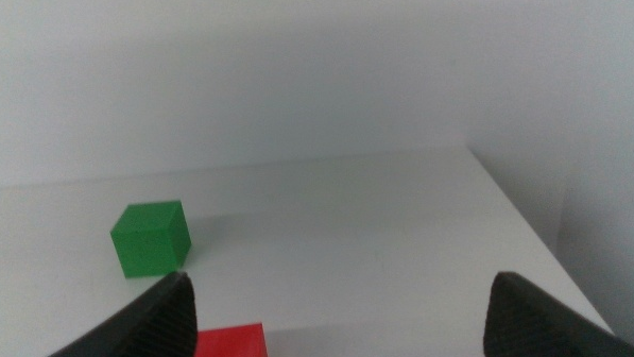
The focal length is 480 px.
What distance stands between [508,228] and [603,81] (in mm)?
253

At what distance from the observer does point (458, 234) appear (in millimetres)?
474

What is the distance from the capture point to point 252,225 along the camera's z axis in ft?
1.711

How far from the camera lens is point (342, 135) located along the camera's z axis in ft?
2.087

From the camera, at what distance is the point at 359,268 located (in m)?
0.436

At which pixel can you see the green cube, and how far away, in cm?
(151, 239), 42.5 cm

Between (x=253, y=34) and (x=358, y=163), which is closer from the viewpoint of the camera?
(x=253, y=34)

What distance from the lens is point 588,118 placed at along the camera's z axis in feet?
2.072

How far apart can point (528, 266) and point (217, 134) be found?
398 millimetres

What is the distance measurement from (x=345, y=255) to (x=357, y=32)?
0.919ft

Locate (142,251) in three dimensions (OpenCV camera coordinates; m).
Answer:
(-0.157, 0.066, 0.430)

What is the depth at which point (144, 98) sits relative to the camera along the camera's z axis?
60.2cm

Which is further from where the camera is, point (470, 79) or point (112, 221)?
point (470, 79)

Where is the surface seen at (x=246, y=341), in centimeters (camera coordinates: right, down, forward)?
(-4.1, 9.6, 28.2)

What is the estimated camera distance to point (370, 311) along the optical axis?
38.1 cm

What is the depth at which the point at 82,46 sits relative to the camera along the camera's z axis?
570 mm

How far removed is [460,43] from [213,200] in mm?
358
